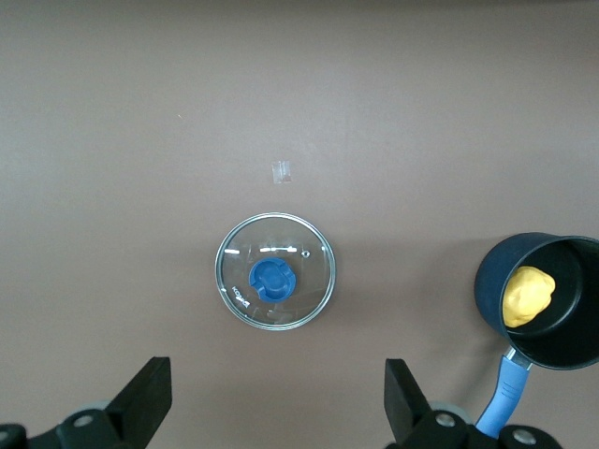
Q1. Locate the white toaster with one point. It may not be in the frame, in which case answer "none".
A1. none

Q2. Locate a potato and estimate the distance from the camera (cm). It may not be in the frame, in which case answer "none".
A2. (529, 296), 47.2 centimeters

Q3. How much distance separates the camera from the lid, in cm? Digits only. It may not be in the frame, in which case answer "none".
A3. 47.1

